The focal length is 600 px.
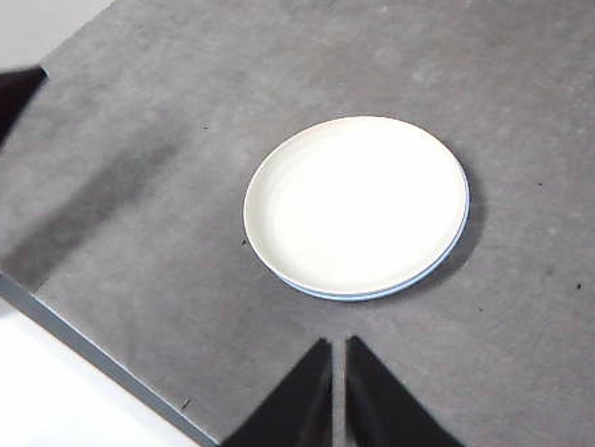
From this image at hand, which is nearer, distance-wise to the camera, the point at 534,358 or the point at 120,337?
the point at 534,358

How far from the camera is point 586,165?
1.712 ft

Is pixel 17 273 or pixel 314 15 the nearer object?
pixel 17 273

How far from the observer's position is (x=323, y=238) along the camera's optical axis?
54.0 cm

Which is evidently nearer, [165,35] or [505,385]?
[505,385]

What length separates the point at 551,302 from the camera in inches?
18.02

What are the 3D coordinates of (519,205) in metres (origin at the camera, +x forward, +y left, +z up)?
(0.517, -0.196, 0.016)

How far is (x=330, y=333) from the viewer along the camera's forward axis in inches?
19.61

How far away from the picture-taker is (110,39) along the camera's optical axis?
84.2 cm

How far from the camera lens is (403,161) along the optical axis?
56.2 cm

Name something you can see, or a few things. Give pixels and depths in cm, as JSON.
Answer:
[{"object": "matte cream round plate", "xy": [355, 206], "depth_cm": 55.2}, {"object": "desk", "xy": [591, 96], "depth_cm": 56.5}]

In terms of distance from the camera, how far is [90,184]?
682 mm

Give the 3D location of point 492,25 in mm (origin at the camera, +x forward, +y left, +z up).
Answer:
(659, -218, 222)

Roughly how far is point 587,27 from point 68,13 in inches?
50.54

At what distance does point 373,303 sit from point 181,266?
0.636 feet

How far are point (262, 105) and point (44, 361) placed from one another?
341mm

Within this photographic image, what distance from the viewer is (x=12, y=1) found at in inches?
55.26

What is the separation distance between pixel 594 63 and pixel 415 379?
14.78 inches
